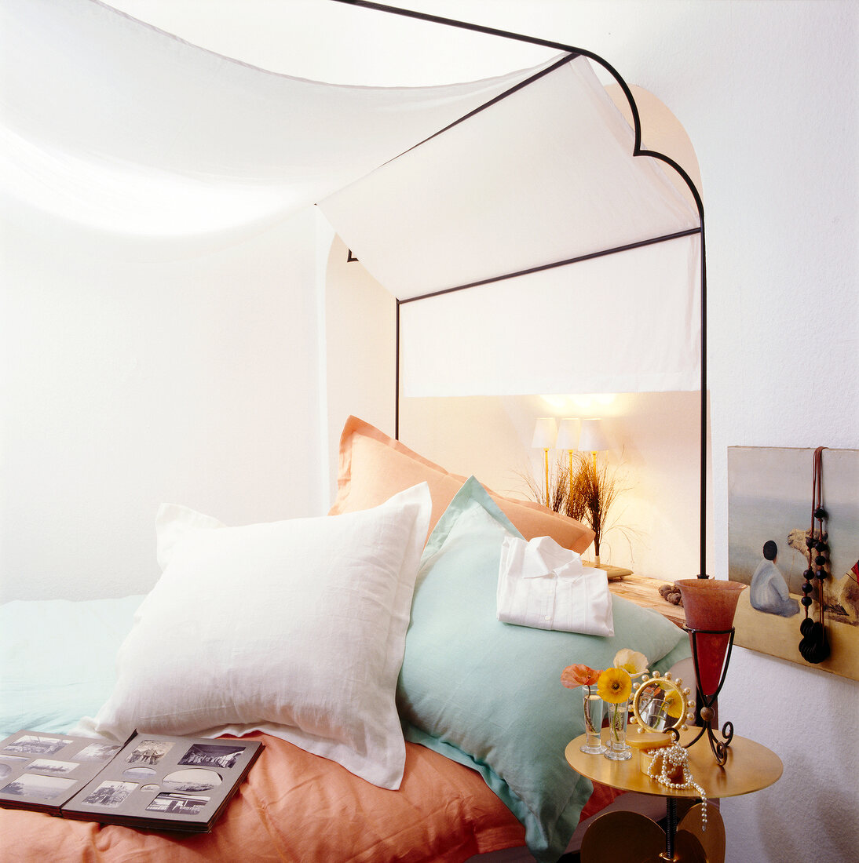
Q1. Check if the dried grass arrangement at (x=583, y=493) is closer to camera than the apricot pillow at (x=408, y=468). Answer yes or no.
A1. No.

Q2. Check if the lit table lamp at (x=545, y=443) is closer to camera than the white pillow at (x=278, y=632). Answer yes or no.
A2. No.

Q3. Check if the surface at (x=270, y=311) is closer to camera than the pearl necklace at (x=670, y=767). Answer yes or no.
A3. No.

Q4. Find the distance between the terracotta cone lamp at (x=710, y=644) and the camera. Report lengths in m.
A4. 1.854 meters.

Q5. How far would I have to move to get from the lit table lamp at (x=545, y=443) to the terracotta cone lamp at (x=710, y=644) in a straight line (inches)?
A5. 70.6 inches.

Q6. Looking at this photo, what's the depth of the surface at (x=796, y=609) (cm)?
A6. 198.8 centimeters.

